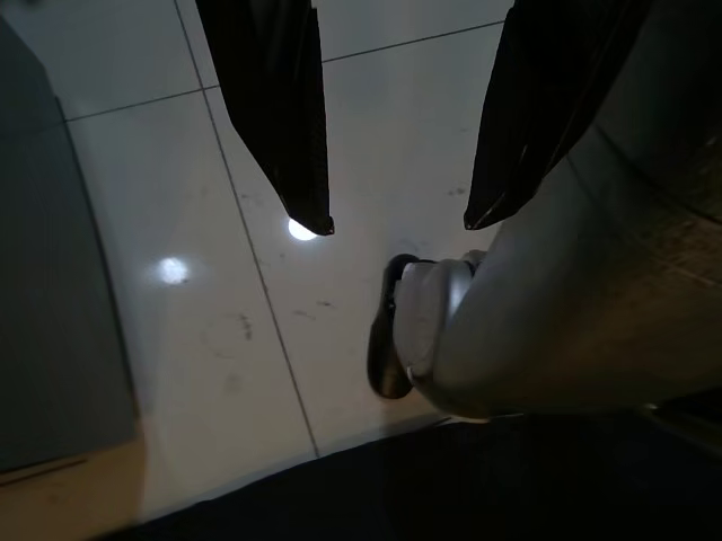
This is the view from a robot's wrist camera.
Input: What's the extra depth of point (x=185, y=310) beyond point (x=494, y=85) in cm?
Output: That's about 49.0 centimeters.
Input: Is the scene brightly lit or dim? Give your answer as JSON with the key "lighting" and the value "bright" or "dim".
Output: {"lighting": "dim"}
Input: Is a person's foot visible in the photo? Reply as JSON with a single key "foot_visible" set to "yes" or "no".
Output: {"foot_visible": "yes"}
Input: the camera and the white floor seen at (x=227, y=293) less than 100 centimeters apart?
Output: yes
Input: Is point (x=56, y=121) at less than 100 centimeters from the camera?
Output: yes
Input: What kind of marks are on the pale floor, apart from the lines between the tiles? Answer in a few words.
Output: Dark smudges and scuffs
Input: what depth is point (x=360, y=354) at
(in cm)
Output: 61.6 centimeters.
